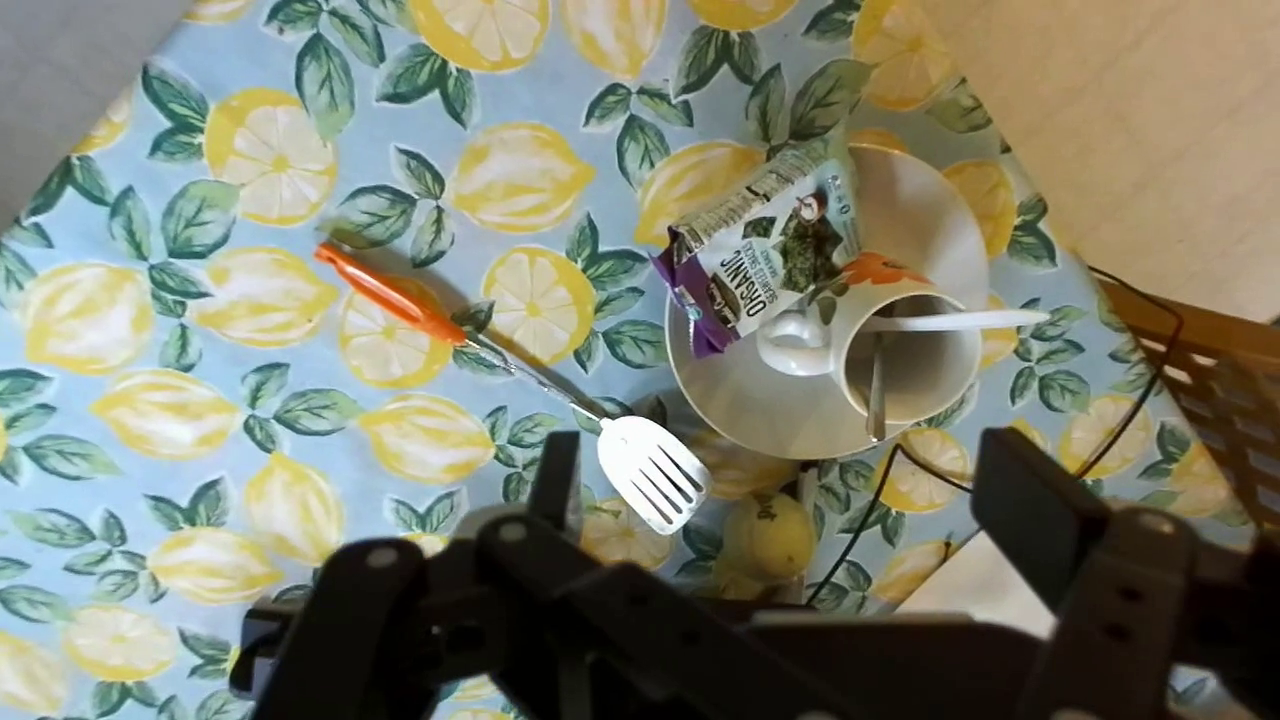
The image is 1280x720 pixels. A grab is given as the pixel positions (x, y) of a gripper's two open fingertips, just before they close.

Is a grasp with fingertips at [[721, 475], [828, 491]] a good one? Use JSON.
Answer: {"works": false, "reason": "slips"}

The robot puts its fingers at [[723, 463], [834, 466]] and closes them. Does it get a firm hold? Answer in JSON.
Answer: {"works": false, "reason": "misses"}

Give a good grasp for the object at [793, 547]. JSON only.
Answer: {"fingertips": [[714, 543], [818, 522]]}

